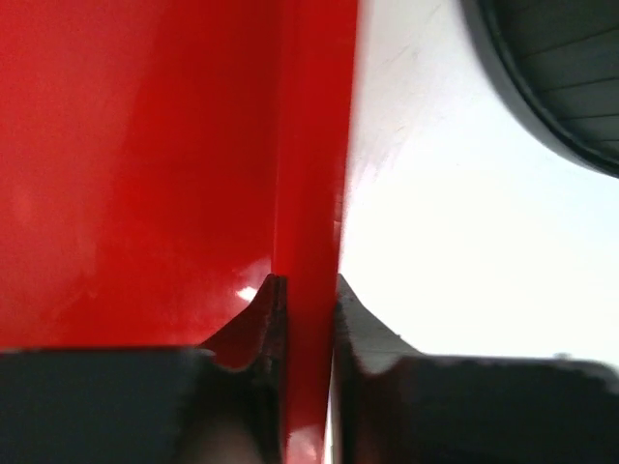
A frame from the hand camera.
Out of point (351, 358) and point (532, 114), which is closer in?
point (351, 358)

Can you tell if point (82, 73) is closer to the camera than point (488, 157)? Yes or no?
Yes.

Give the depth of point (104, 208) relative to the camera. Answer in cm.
15.5

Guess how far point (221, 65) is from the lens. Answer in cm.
14.4

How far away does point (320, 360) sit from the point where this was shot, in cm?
10.8

